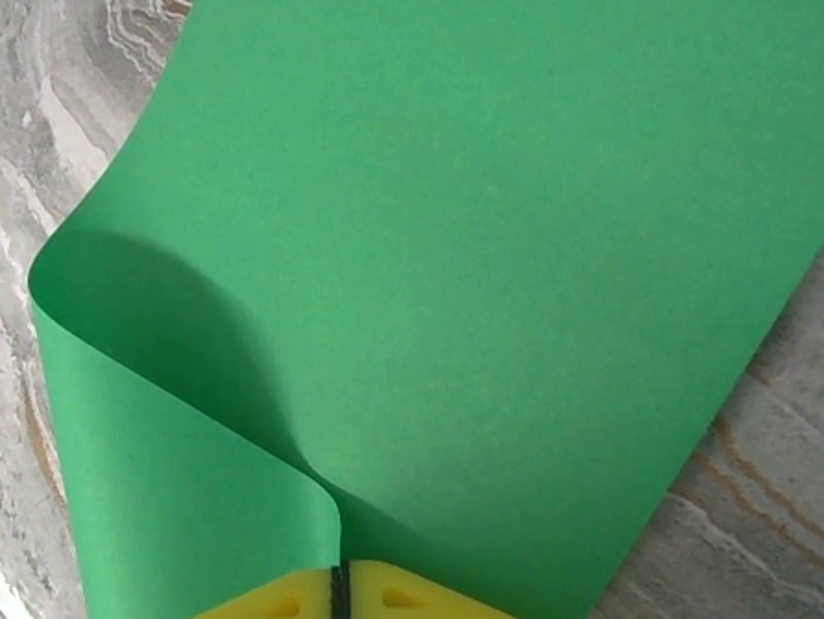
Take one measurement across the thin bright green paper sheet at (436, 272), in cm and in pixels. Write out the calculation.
Actual size ≈ 11.0 cm
Edges: (32, 272), (802, 272)
Size in the image = 802 − 32 = 770 px
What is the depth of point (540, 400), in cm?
8.7
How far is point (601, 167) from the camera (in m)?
0.084
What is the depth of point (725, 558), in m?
0.078
